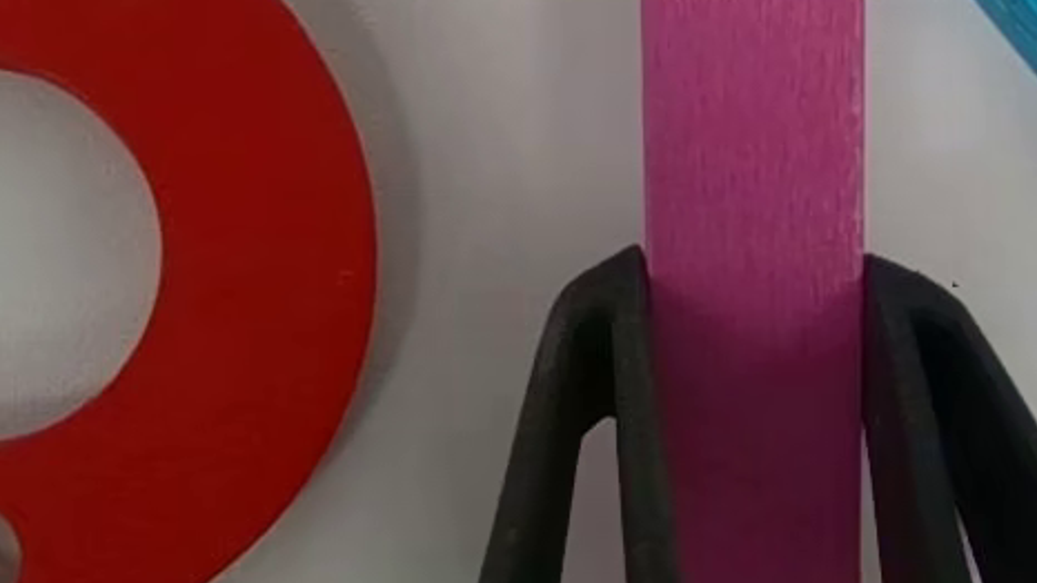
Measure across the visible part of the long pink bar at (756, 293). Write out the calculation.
Real size ≈ 1.8 cm
Edges: (648, 293), (862, 293)
Apparent size = 862 − 648 = 214 px
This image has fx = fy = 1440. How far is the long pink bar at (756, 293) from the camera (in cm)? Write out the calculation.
Depth = focal length × real size / apparent size = 1440 × 1.8 / 214 = 12.1 cm
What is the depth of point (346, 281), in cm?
12.6
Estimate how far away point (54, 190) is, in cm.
12.7
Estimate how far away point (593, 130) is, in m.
0.140
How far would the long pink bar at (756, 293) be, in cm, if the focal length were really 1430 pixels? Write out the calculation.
Depth = focal length × real size / apparent size = 1430 × 1.8 / 214 = 12.0 cm
